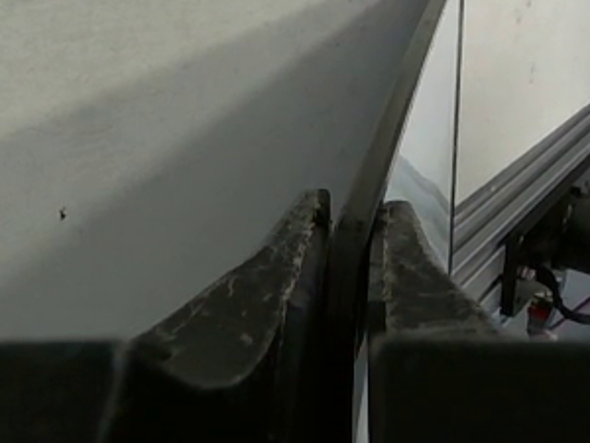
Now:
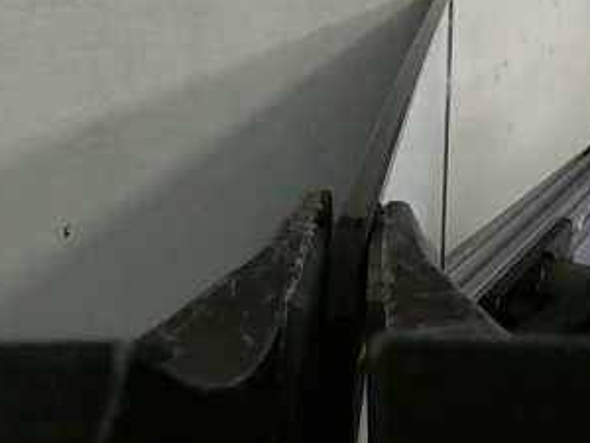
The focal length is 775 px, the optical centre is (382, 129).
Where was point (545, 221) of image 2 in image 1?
[574, 156]
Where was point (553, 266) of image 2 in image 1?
[581, 202]
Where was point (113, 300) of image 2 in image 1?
[114, 272]
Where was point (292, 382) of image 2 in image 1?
on the gripper
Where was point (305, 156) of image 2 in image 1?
[309, 119]
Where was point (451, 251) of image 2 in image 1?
[470, 194]
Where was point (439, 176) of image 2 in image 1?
[455, 124]
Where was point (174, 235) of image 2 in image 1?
[173, 207]
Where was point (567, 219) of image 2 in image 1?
out of view
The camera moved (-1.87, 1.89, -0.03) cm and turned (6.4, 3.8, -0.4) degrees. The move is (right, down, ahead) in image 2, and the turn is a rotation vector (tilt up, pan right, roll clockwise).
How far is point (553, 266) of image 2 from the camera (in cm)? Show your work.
Same point in image 1: (581, 202)
Lens distortion: small
Corrected for the turn = (581, 202) rotated by (-6.4, -3.8, 0.4) degrees = (529, 290)
Shift in x = 529 - 553 = -24 px
Pixels from centre = 529 - 382 = 147 px
Depth = (focal length * move right - pixels from centre * move ahead) / shift = (775 * (-1.87) - 147 * (-0.03)) / (-24) = (-1449.25 - (-4.41)) / (-24) = -1444.84 / (-24) = 60.2 cm
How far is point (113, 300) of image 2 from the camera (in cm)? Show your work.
Same point in image 1: (114, 272)
Lens distortion: small
Corrected for the turn = (114, 272) rotated by (-6.4, -3.8, 0.4) degrees = (45, 367)
Shift in x = 45 - 113 = -68 px
Pixels from centre = 45 - 382 = -337 px
Depth = (focal length * move right - pixels from centre * move ahead) / shift = (775 * (-1.87) - (-337) * (-0.03)) / (-68) = (-1449.25 - 10.11) / (-68) = -1459.36 / (-68) = 21.5 cm
